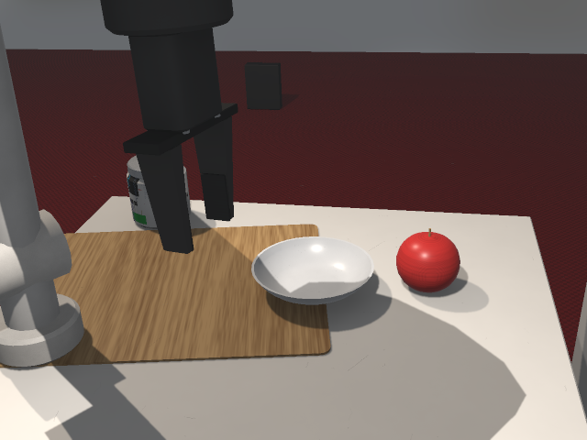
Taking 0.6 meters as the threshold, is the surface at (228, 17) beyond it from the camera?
No.

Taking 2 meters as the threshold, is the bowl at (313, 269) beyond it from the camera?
No.

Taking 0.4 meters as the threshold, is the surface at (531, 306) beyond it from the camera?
Yes.

